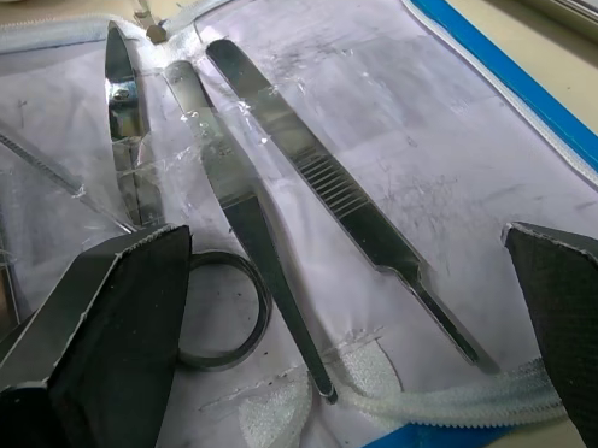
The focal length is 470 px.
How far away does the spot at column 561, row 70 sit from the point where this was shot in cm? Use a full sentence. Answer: The spot at column 561, row 70 sits 13.9 centimetres from the camera.
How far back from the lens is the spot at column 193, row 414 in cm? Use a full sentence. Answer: Looking through the camera, the spot at column 193, row 414 is about 8.6 centimetres away.
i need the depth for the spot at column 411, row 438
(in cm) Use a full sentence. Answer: In camera coordinates, the spot at column 411, row 438 has a depth of 8.3 centimetres.
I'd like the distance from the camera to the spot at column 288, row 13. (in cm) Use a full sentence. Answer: The photo places the spot at column 288, row 13 at a depth of 16.0 centimetres.
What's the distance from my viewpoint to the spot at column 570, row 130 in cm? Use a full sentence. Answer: From where the picture was taken, the spot at column 570, row 130 is about 12.0 centimetres away.
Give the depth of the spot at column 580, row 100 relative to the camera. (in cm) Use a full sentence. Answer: The distance from the camera to the spot at column 580, row 100 comes out to 12.9 centimetres.
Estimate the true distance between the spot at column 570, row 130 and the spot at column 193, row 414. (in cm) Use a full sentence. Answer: The spot at column 193, row 414 lies at a distance from the spot at column 570, row 130 of about 11.2 centimetres.
